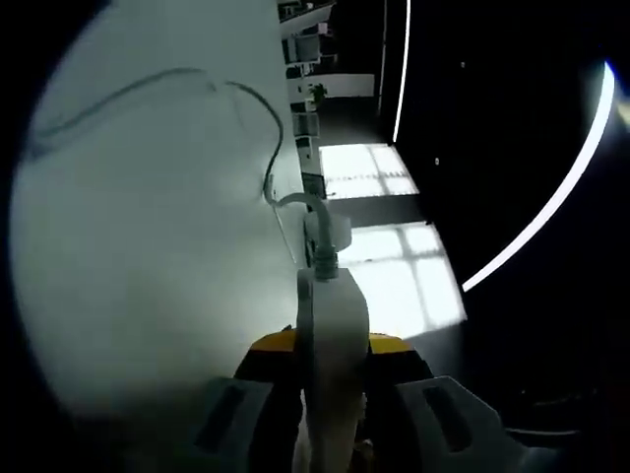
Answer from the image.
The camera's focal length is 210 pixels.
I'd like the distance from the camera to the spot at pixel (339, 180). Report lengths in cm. around 381.7 centimeters
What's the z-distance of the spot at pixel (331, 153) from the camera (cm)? around 428.3 centimeters
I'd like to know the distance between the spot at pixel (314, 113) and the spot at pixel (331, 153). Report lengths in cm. around 165.3 centimeters
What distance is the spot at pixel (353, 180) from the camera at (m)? around 3.823 meters
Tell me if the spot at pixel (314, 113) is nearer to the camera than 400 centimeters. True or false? true
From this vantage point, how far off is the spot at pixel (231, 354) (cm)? around 13.7 centimeters
